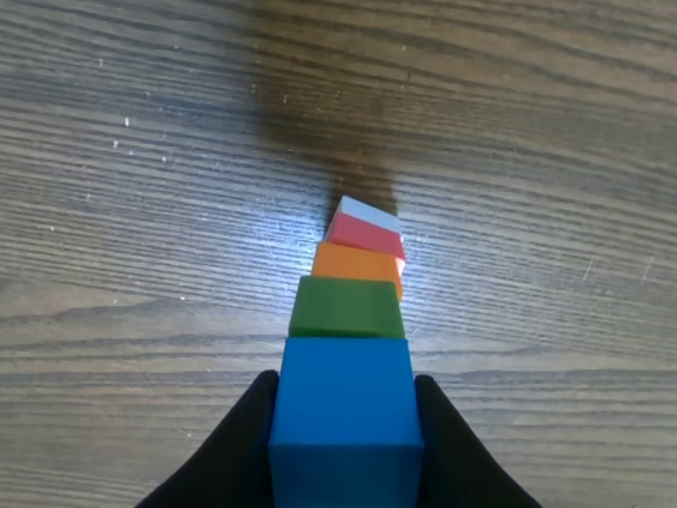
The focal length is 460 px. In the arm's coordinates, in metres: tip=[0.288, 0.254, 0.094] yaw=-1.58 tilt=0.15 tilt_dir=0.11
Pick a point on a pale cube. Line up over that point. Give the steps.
Pale cube: pixel (367, 216)
Going straight down, the gripper lands at: (341, 400)
Offset right in the picture: about 0.007 m
Offset up in the picture: about 0.016 m
Picture right, in the arm's axes = (cos(yaw), sin(yaw)) = (cos(-1.58), sin(-1.58)) = (-0.009, -1.000)
Picture up, in the arm's axes = (-sin(yaw), cos(yaw)) = (1.000, -0.009)
Move = offset right * picture right + offset up * picture up = 0.007 * (-0.009, -1.000) + 0.016 * (1.000, -0.009) = (0.016, -0.007) m
New position = tip + move = (0.288, 0.254) + (0.016, -0.007) = (0.304, 0.247) m
Length of the move = sqrt(0.016^2 + (-0.007)^2) = 0.017 m
Lined up already (within 0.02 m)? 0.017 < 0.02, so yes
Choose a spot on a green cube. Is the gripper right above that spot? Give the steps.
Green cube: pixel (346, 309)
Going straight down, the gripper lands at: (341, 400)
Offset right in the picture: about 0.001 m
Offset up in the picture: about 0.012 m
Picture right, in the arm's axes = (cos(yaw), sin(yaw)) = (cos(-1.58), sin(-1.58)) = (-0.009, -1.000)
Picture up, in the arm's axes = (-sin(yaw), cos(yaw)) = (1.000, -0.009)
Move = offset right * picture right + offset up * picture up = 0.001 * (-0.009, -1.000) + 0.012 * (1.000, -0.009) = (0.012, -0.001) m
New position = tip + move = (0.288, 0.254) + (0.012, -0.001) = (0.300, 0.253) m
Length of the move = sqrt(0.012^2 + (-0.001)^2) = 0.012 m
Lined up (within 0.02 m)? 0.012 < 0.02, so yes
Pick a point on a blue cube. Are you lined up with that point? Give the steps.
Blue cube: pixel (346, 429)
Going straight down, the gripper lands at: (341, 400)
Offset right in the picture: about 0.002 m
Offset up in the picture: about 0.008 m, ignoring height (the point only appears below the landing spot because of the viewpoint)
Picture right, in the arm's axes = (cos(yaw), sin(yaw)) = (cos(-1.58), sin(-1.58)) = (-0.009, -1.000)
Picture up, in the arm's axes = (-sin(yaw), cos(yaw)) = (1.000, -0.009)
Move = offset right * picture right + offset up * picture up = 0.002 * (-0.009, -1.000) + 0.008 * (1.000, -0.009) = (0.008, -0.002) m
New position = tip + move = (0.288, 0.254) + (0.008, -0.002) = (0.296, 0.252) m
Length of the move = sqrt(0.008^2 + (-0.002)^2) = 0.008 m
Lined up (within 0.02 m)? 0.008 < 0.02, so yes
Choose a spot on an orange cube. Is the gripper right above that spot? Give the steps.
Orange cube: pixel (357, 264)
Going straight down, the gripper lands at: (341, 400)
Offset right in the picture: about 0.003 m
Offset up in the picture: about 0.012 m
Picture right, in the arm's axes = (cos(yaw), sin(yaw)) = (cos(-1.58), sin(-1.58)) = (-0.009, -1.000)
Picture up, in the arm's axes = (-sin(yaw), cos(yaw)) = (1.000, -0.009)
Move = offset right * picture right + offset up * picture up = 0.003 * (-0.009, -1.000) + 0.012 * (1.000, -0.009) = (0.012, -0.003) m
New position = tip + move = (0.288, 0.254) + (0.012, -0.003) = (0.300, 0.251) m
Length of the move = sqrt(0.012^2 + (-0.003)^2) = 0.012 m
Lined up (within 0.02 m)? 0.012 < 0.02, so yes
